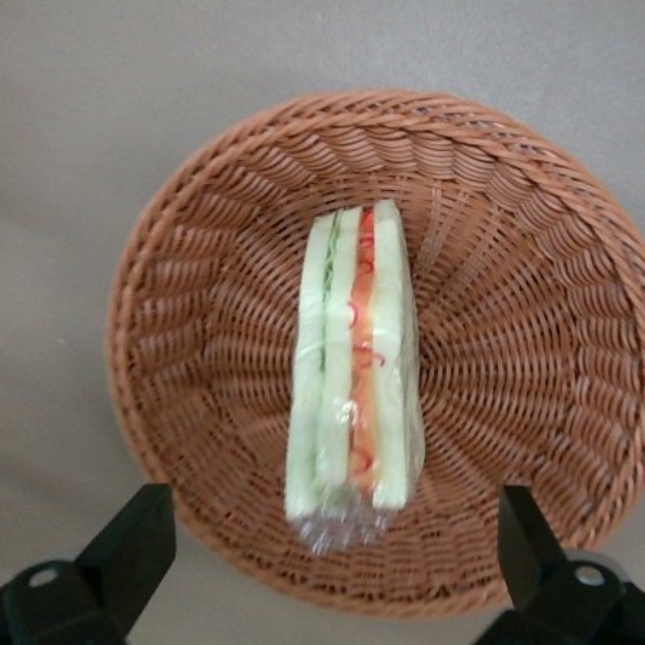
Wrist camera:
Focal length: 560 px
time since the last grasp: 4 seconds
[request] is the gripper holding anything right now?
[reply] no, nothing
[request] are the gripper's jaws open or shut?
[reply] the jaws are wide open.
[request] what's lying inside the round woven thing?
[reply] a wrapped sandwich
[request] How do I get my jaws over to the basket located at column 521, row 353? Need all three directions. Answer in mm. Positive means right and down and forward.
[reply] (91, -6, 151)
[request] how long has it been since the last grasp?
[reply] 4 seconds
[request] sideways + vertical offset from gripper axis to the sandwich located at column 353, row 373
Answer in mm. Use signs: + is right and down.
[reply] (0, -17)
